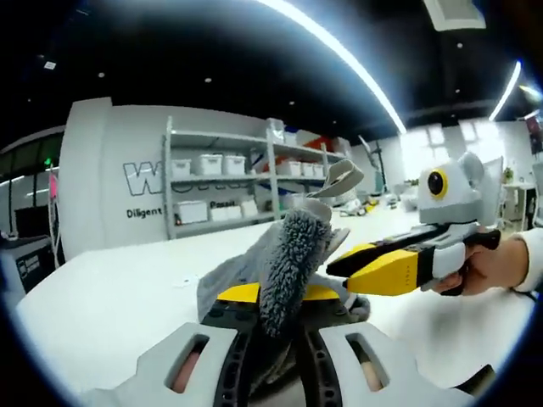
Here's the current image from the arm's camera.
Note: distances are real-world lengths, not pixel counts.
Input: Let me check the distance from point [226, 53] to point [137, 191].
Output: Roughly 216 cm.
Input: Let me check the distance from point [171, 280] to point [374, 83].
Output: Roughly 329 cm.
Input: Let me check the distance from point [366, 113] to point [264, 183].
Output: Roughly 314 cm.
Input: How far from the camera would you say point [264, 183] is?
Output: Roughly 333 cm.
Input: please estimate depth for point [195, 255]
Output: Roughly 52 cm.
